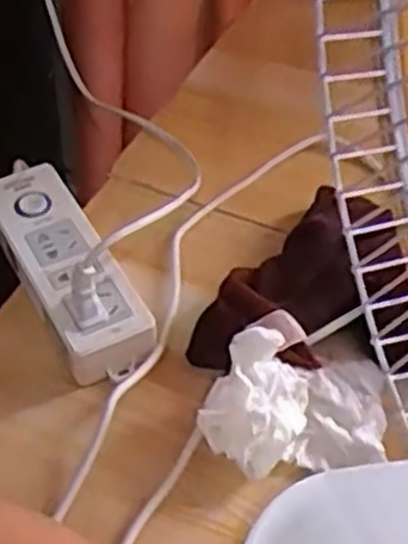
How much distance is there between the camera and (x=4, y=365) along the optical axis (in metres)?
0.50

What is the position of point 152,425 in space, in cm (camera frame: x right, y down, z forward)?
(-3.0, 8.9, 47.5)

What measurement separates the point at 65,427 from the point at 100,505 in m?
0.06

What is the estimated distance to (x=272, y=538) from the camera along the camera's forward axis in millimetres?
388

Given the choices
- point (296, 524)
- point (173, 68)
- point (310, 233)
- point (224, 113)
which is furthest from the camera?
point (173, 68)

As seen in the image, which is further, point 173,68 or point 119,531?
point 173,68

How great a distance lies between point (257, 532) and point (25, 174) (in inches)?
11.95

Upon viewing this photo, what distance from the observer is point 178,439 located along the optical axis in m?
0.47

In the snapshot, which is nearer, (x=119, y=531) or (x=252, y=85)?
(x=119, y=531)

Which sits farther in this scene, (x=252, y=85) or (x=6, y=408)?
(x=252, y=85)

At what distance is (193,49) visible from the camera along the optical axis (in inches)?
30.89

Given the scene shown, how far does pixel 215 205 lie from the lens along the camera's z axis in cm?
60.0

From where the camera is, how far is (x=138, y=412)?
478mm

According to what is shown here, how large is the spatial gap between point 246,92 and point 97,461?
0.34 m

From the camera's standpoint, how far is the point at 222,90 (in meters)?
0.68

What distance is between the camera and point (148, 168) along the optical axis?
0.62 m

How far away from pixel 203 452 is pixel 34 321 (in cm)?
14.4

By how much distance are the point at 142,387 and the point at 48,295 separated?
0.08m

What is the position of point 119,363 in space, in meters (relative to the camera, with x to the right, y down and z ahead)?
(-0.050, 0.054, 0.487)

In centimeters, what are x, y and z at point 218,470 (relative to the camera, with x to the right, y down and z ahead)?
(0.8, 11.0, 45.2)

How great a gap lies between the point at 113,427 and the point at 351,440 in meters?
0.13

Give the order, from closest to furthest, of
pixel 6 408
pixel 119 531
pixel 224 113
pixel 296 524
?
pixel 296 524, pixel 119 531, pixel 6 408, pixel 224 113

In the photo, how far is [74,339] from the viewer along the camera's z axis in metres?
0.48
